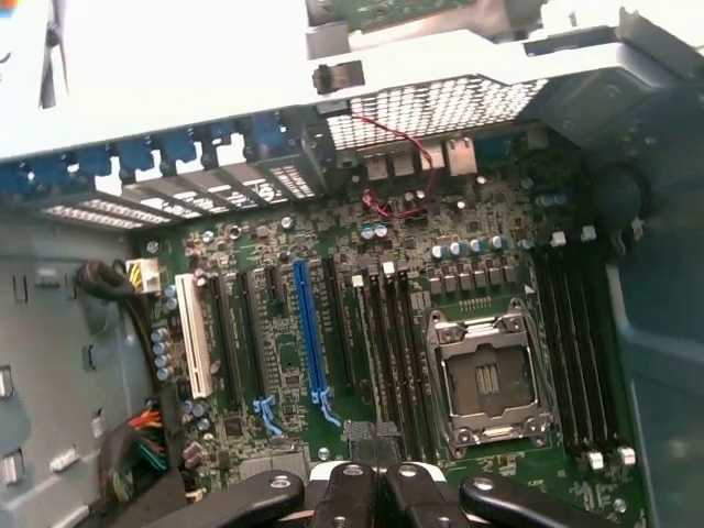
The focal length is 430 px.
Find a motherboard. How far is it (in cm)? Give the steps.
Location: (448, 329)
Edges: (181, 400), (610, 325)
Size in the image = sqrt((610 - 181)^2 + (400 - 325)^2) = 436 px
Actual size ≈ 30.9 cm
Depth = focal length * actual size / size in the image = 430 * 30.9 / 436 = 30.5 cm
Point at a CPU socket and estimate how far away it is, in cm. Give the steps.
Location: (487, 380)
Edges: (480, 319), (497, 440)
Size in the image = sqrt((497 - 480)^2 + (440 - 319)^2) = 122 px
Actual size ≈ 8.4 cm
Depth = focal length * actual size / size in the image = 430 * 8.4 / 122 = 29.6 cm
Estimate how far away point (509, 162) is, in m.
0.307
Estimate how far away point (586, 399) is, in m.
0.297
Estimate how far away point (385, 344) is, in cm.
30.5
